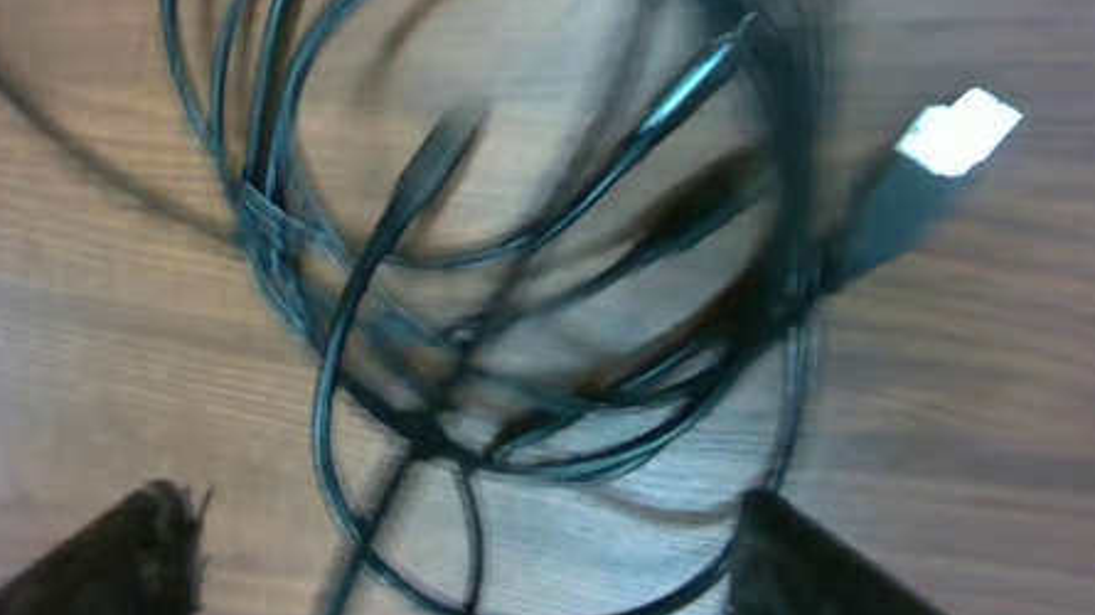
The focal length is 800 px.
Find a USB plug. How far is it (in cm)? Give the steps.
Position in the image: (938, 153)
Endpoints: (841, 282), (987, 93)
Apparent size = √((987 - 841)² + (282 - 93)²) = 239 px
Actual size ≈ 5.1 cm
Distance = focal length × actual size / apparent size = 800 × 5.1 / 239 = 17.1 cm
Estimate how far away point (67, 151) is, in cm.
25.7
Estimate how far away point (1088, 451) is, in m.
0.182
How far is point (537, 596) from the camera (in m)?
0.246
